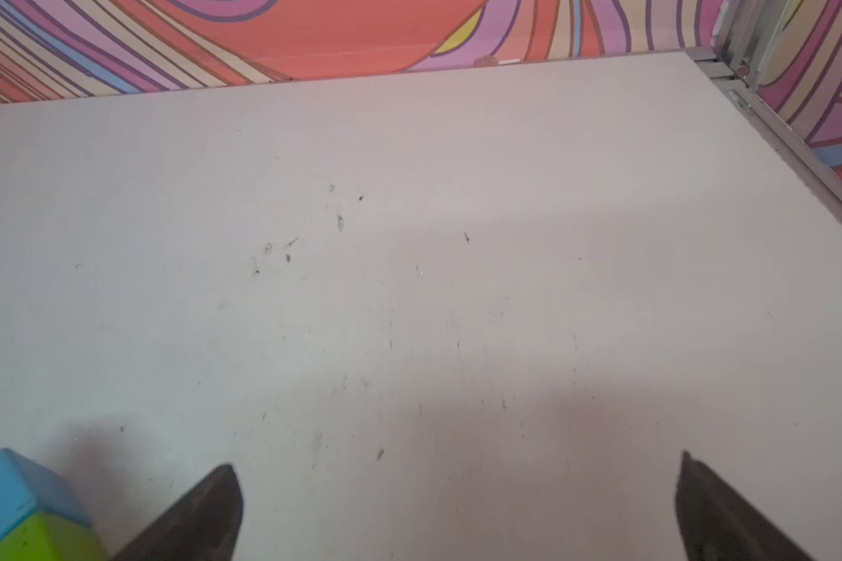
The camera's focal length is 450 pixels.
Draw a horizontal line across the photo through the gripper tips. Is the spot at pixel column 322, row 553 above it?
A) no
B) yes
A) no

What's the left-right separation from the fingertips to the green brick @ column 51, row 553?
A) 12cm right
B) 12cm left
B) 12cm left

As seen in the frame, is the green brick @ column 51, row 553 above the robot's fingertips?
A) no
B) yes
A) no

